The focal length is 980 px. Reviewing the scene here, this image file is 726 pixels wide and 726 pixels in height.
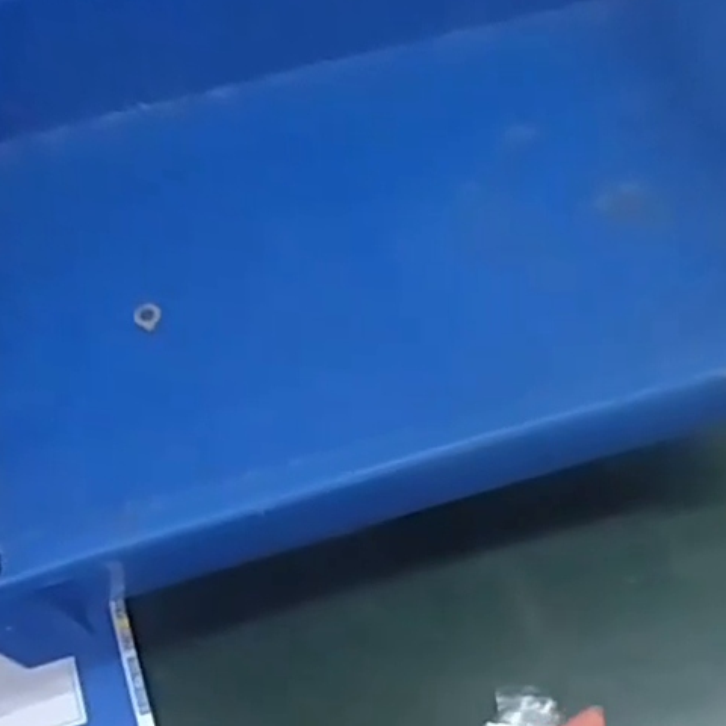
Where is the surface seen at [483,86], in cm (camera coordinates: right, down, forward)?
(4.6, -10.0, 38.5)

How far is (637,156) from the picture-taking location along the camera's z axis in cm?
35.3

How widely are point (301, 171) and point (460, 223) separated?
0.062 m

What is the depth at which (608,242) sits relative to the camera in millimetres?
334

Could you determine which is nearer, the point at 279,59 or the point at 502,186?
the point at 502,186

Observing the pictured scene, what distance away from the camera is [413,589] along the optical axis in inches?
14.26

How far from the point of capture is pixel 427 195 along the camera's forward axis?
36.4 centimetres

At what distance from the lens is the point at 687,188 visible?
0.338 metres

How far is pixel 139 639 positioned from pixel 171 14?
22.4 centimetres

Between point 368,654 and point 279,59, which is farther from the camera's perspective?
point 279,59

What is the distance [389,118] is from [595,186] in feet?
0.272

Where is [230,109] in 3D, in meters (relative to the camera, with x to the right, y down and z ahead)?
(-0.047, -0.091, 0.392)

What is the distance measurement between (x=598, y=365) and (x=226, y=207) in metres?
0.154

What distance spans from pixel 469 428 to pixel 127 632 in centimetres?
16.5

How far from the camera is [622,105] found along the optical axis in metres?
0.365

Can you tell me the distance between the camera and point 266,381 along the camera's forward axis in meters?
0.310

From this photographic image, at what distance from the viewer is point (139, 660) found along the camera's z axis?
34.7 cm

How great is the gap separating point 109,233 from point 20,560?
0.476 feet

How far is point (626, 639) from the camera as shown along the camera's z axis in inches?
13.62

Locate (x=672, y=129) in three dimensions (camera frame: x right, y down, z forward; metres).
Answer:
(0.109, -0.080, 0.353)
